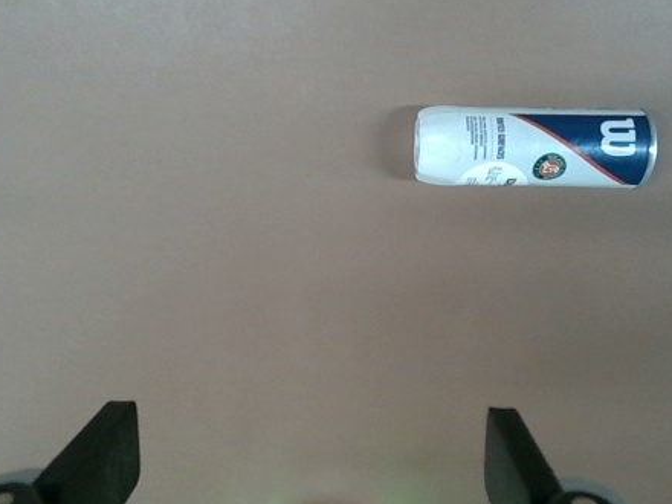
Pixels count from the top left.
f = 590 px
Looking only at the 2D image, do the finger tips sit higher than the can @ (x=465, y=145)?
no
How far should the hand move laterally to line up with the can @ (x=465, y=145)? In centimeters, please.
right: 11.3 cm
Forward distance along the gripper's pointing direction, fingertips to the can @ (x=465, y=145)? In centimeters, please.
37.8 cm
